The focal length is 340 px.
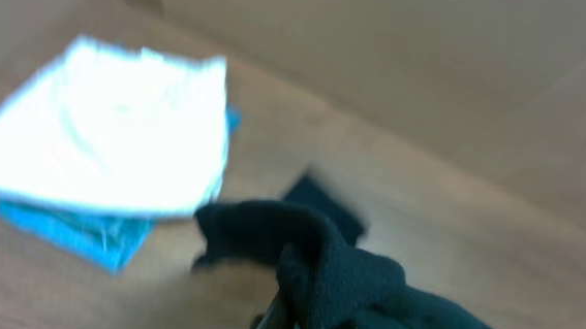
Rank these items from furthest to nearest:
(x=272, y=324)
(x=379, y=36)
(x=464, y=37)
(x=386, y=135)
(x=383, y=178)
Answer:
(x=386, y=135) → (x=383, y=178) → (x=379, y=36) → (x=464, y=37) → (x=272, y=324)

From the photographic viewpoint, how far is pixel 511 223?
63.1 cm

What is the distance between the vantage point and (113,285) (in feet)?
1.402

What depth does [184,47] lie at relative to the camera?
2.047ft

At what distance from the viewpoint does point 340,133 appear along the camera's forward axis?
626 mm

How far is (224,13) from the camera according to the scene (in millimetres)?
652

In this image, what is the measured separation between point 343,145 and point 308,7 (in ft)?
0.802

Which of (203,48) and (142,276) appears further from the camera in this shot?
(203,48)

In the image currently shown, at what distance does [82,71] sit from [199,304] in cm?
34.7

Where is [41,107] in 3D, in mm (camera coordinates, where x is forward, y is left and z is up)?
(443, 321, 72)

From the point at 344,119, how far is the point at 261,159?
0.189m

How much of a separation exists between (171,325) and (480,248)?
1.712 feet

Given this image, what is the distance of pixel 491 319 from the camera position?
20.85 inches

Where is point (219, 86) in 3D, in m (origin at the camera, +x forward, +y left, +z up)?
(0.507, 0.108, 0.116)

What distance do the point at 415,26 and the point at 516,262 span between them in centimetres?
46.1

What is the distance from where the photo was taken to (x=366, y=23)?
55.1 centimetres

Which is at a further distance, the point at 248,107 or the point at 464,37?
the point at 248,107

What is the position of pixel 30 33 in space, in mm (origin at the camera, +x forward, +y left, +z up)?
(560, 420, 210)

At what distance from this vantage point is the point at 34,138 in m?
0.423

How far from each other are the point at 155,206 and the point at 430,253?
0.438 metres

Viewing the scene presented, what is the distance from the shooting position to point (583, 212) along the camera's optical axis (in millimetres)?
690

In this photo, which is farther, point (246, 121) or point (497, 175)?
point (497, 175)

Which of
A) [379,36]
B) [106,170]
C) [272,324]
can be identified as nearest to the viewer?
[272,324]
